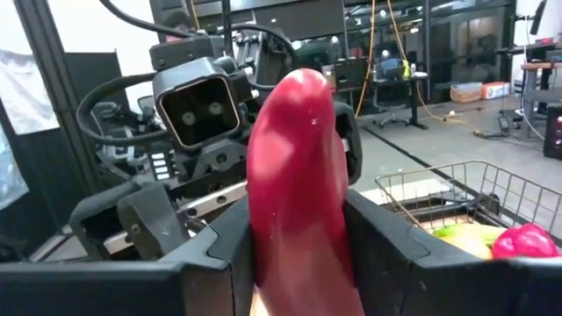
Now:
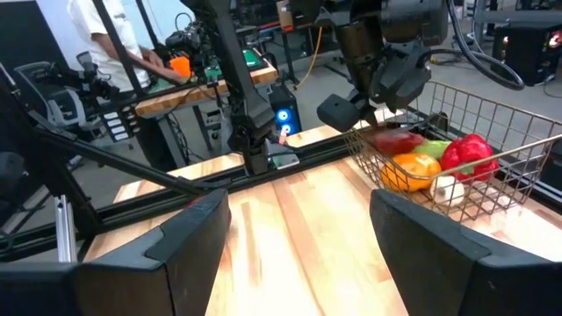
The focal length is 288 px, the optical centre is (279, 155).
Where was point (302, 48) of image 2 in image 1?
hidden
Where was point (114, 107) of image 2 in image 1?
[162, 149]
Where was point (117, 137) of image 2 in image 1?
[159, 176]
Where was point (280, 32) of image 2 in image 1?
hidden
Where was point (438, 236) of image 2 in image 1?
on the gripper
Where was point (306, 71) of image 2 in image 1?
hidden
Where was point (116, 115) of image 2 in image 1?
[162, 156]
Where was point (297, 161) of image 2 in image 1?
hidden
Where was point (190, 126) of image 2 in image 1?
hidden
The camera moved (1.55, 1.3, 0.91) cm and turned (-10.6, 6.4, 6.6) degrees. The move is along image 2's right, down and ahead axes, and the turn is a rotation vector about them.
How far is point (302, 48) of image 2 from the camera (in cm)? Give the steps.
Same point in image 1: hidden, so can't triangulate
Estimated depth ~ 408.4 cm
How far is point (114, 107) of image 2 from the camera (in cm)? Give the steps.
Same point in image 1: (162, 149)
Lens distortion: small
Without the rotation = (162, 149) rotated by (10.6, -6.4, -6.6) degrees = (117, 110)
Disparity in x = 117 - 114 = 3 px, too small to triangulate
Estimated depth ~ 156.2 cm
